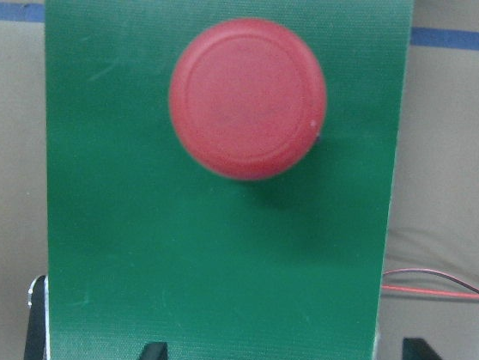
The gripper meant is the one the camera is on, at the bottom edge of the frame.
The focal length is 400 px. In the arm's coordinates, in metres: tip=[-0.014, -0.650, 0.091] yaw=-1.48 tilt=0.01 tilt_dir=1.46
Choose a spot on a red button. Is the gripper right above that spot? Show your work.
Red button: pixel (248, 88)
Where the gripper would land: (280, 330)
Offset right in the image ≈ -0.011 m
Offset up in the image ≈ 0.098 m
Image right, in the arm's axes = (cos(yaw), sin(yaw)) = (cos(-1.48), sin(-1.48)) = (0.091, -0.996)
Image up, in the arm's axes = (-sin(yaw), cos(yaw)) = (0.996, 0.091)
Move = offset right × image right + offset up × image up = -0.011 × (0.091, -0.996) + 0.098 × (0.996, 0.091) = (0.097, 0.020) m
Target = tip + move = (-0.014, -0.650) + (0.097, 0.020) = (0.083, -0.630) m
Distance to move = √(0.097² + 0.020²) = 0.099 m
Lined up (within 0.02 m)? 0.099 ≥ 0.02, so no
